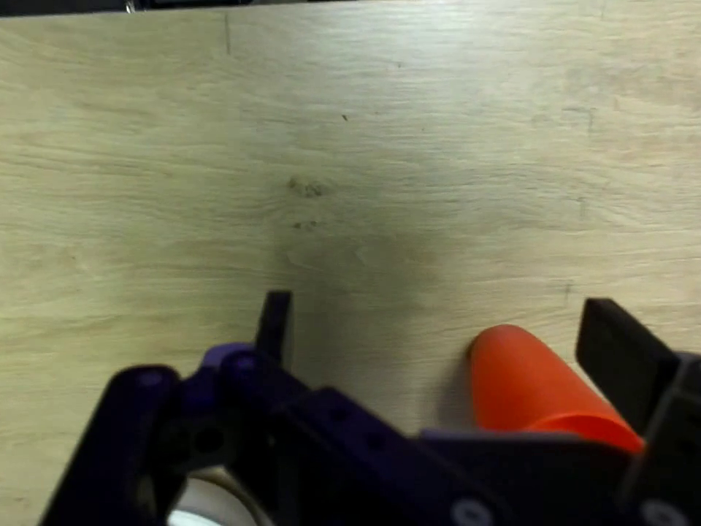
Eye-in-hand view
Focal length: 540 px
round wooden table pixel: Not in the image.
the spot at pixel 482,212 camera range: 377 millimetres.
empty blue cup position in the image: Not in view.
